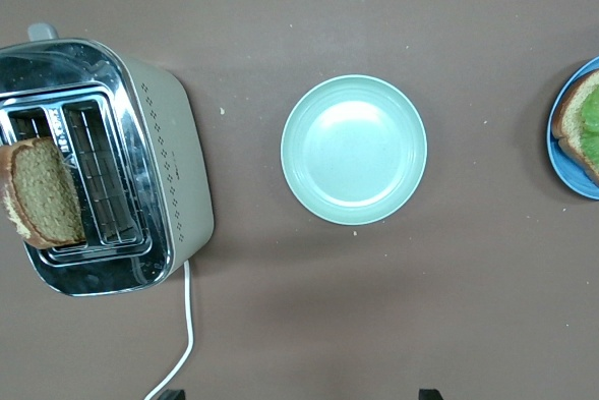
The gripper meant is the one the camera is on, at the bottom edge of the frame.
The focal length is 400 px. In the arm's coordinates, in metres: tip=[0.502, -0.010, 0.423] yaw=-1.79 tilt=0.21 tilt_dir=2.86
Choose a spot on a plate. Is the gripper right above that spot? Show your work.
Plate: pixel (353, 147)
Spot straight below the gripper: (324, 205)
Gap right in the image ≈ 0.042 m
Gap up in the image ≈ 0.080 m
Image right, in the arm's axes = (cos(yaw), sin(yaw)) = (cos(-1.79), sin(-1.79)) = (-0.217, -0.976)
Image up, in the arm's axes = (-sin(yaw), cos(yaw)) = (0.976, -0.217)
Move = gap right × image right + gap up × image up = 0.042 × (-0.217, -0.976) + 0.080 × (0.976, -0.217) = (0.069, -0.058) m
New position = tip + move = (0.502, -0.010) + (0.069, -0.058) = (0.571, -0.068) m
Length of the move = √(0.069² + (-0.058)²) = 0.090 m
Lined up (within 0.02 m)? 0.090 ≥ 0.02, so no
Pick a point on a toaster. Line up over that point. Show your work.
Toaster: pixel (116, 114)
Spot straight below the gripper: (324, 205)
Gap right in the image ≈ -0.191 m
Gap up in the image ≈ 0.125 m
Image right, in the arm's axes = (cos(yaw), sin(yaw)) = (cos(-1.79), sin(-1.79)) = (-0.217, -0.976)
Image up, in the arm's axes = (-sin(yaw), cos(yaw)) = (0.976, -0.217)
Move = gap right × image right + gap up × image up = -0.191 × (-0.217, -0.976) + 0.125 × (0.976, -0.217) = (0.163, 0.159) m
New position = tip + move = (0.502, -0.010) + (0.163, 0.159) = (0.665, 0.149) m
Length of the move = √(0.163² + 0.159²) = 0.228 m
Lined up before the move (within 0.02 m)? 0.228 ≥ 0.02, so no
